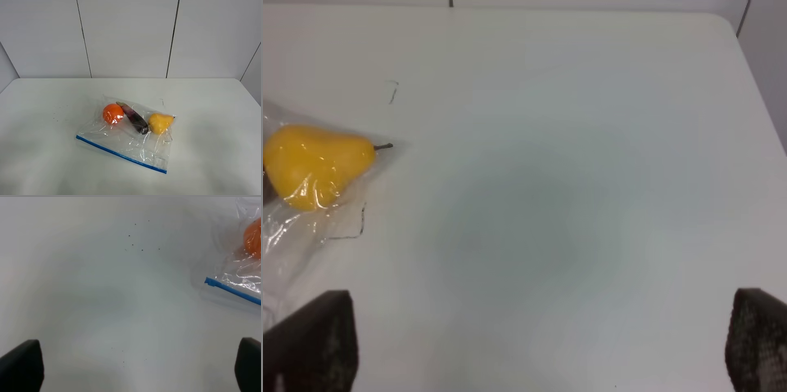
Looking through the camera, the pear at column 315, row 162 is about 43 cm away.
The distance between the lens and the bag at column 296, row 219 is 45 cm.
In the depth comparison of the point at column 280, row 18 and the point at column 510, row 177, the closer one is the point at column 510, row 177.
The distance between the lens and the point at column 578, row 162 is 51 cm.
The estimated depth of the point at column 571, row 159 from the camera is 51 cm.
